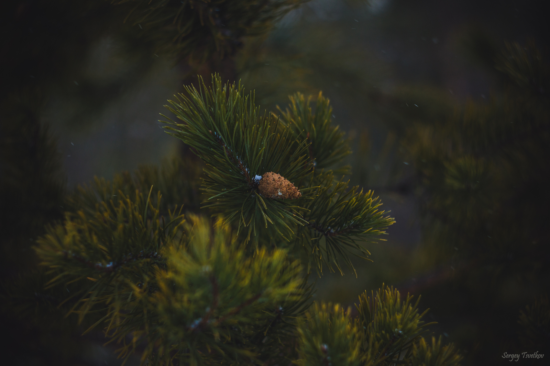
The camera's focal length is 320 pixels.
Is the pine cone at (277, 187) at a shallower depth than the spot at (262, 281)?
nope
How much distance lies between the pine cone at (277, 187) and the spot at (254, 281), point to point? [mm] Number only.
89
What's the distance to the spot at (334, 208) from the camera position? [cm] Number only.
33.4
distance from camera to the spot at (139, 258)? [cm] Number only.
29.5
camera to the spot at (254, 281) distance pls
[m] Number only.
0.252
